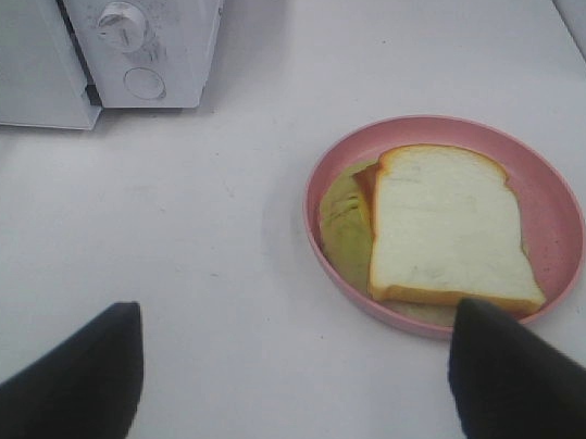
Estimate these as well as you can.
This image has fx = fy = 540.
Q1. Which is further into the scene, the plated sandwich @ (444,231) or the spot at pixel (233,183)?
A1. The spot at pixel (233,183)

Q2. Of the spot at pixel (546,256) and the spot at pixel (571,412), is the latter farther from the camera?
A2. No

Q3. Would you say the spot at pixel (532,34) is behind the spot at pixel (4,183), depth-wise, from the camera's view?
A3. Yes

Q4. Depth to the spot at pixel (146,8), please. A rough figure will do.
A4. 17 inches

